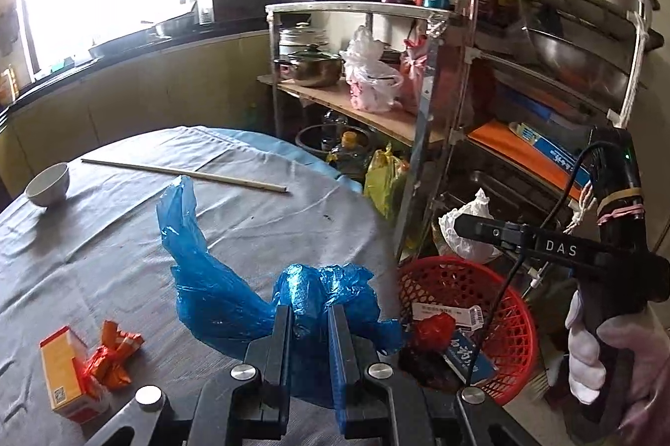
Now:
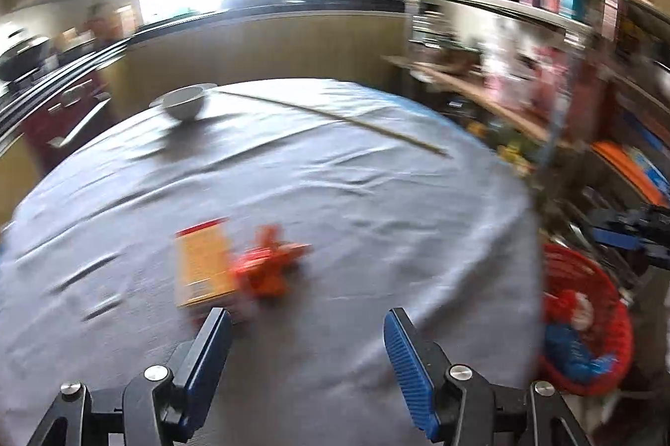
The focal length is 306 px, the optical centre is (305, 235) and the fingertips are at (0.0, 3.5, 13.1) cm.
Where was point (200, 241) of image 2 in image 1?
[55, 351]
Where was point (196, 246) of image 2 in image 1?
[52, 355]
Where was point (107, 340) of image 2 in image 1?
[20, 440]
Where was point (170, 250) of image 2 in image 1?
[41, 357]
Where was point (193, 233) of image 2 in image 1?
[49, 342]
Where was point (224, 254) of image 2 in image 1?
[74, 359]
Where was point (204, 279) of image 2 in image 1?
[62, 385]
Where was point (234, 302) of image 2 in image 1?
[86, 402]
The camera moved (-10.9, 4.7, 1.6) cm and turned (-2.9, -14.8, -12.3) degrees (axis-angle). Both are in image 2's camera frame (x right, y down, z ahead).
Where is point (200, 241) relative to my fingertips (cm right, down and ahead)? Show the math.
Same point in image 1: (55, 351)
Lens distortion: too large to triangulate
Depth: about 25.4 cm
Right of the camera: about -9.1 cm
Down from the camera: about 0.5 cm
Offset = (right, down, depth) - fingertips = (-9.1, 0.5, 25.4) - (0.0, 3.5, 13.1) = (-9.1, -3.0, 12.3) cm
Between the fingers? no
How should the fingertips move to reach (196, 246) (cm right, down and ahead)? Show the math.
Same point in image 1: (52, 355)
Lens distortion: too large to triangulate
Depth: about 25.1 cm
Right of the camera: about -9.4 cm
Down from the camera: about 0.9 cm
Offset = (right, down, depth) - fingertips = (-9.4, 0.9, 25.1) - (0.0, 3.5, 13.1) = (-9.4, -2.6, 12.0) cm
Between the fingers? no
